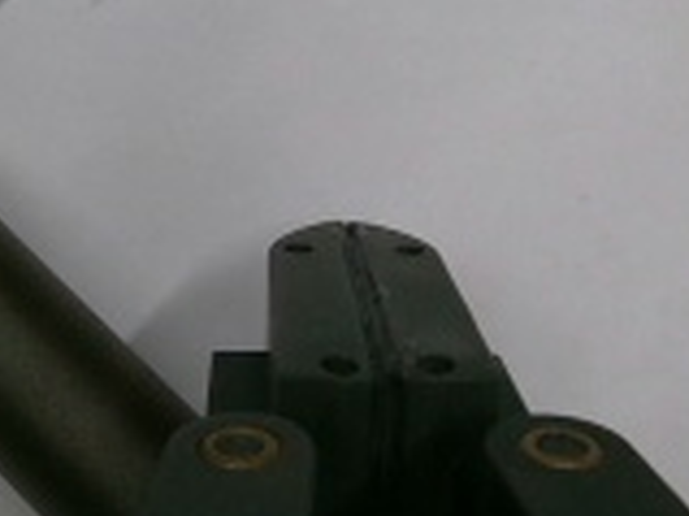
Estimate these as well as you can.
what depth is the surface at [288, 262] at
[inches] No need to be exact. About 4 in
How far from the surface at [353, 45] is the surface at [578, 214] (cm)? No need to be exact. About 4 cm
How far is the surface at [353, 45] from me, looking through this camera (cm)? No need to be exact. About 13 cm
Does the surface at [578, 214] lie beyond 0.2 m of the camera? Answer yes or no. No
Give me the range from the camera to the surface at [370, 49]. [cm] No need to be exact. About 13 cm
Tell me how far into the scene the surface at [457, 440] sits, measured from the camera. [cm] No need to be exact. About 8 cm
